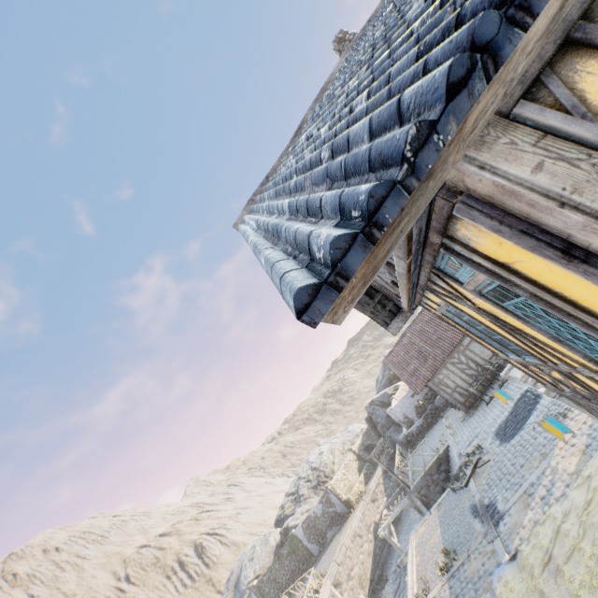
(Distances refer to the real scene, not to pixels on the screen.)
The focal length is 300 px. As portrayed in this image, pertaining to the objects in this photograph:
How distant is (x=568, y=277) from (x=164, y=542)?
85.3 meters

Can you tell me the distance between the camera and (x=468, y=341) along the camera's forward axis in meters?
19.3

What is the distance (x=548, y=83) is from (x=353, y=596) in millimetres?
30398

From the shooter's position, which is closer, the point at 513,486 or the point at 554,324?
the point at 554,324

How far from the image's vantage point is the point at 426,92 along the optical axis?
2.95 feet

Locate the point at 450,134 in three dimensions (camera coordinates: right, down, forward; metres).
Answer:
(0.46, -0.50, 0.90)

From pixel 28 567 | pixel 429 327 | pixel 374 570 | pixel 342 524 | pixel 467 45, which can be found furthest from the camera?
pixel 28 567

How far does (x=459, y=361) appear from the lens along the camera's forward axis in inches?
762

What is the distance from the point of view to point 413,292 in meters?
4.62

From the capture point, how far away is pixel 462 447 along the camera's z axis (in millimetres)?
16172

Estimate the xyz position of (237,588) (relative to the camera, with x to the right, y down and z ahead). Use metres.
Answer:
(-6.79, 32.10, 33.19)

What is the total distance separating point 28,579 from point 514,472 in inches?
3839

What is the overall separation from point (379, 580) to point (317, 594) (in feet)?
19.1

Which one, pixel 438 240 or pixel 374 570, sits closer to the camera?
pixel 438 240

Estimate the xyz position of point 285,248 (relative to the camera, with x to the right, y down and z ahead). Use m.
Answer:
(-0.07, -0.27, 1.59)

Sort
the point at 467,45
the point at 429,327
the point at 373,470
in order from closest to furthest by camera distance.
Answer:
the point at 467,45 → the point at 429,327 → the point at 373,470

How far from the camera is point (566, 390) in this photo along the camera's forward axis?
4.82 m

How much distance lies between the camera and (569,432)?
5625 mm

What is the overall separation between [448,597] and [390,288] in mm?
10962

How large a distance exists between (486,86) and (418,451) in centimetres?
2688

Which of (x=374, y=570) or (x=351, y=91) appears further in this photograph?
(x=374, y=570)

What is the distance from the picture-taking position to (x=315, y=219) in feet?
4.72

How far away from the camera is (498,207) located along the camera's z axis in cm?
153
